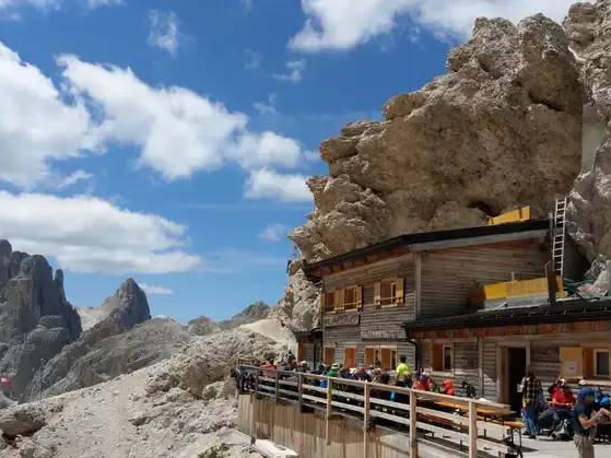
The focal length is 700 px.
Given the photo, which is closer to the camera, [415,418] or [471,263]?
[415,418]

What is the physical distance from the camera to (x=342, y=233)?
48.2m

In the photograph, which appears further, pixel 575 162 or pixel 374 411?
pixel 575 162

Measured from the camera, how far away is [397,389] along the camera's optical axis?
15.1 metres

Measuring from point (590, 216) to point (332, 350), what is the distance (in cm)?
1367

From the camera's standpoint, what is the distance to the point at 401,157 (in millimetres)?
47682

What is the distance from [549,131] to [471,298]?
1566 cm

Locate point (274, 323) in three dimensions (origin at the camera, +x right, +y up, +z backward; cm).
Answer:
(-252, -773, -5733)

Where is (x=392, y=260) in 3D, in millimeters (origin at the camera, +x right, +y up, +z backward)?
(3630, -1316, -28936)

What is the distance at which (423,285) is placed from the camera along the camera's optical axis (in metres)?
27.3

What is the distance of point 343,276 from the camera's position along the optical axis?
33882mm

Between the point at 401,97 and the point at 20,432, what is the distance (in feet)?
109

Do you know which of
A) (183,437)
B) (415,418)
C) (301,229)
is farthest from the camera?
(301,229)

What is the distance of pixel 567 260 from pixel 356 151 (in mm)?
22972

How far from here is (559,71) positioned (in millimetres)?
39024

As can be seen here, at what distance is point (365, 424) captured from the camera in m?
16.8

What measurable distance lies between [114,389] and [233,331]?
9.34 metres

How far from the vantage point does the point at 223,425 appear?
115ft

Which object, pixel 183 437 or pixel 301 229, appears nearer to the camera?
pixel 183 437

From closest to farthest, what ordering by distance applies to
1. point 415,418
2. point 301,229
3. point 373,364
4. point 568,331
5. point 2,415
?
point 415,418
point 568,331
point 373,364
point 2,415
point 301,229

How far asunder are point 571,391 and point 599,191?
663 inches

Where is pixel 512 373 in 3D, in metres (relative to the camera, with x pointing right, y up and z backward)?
(6.71, -4.69, -22.67)

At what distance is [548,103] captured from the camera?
40117 mm
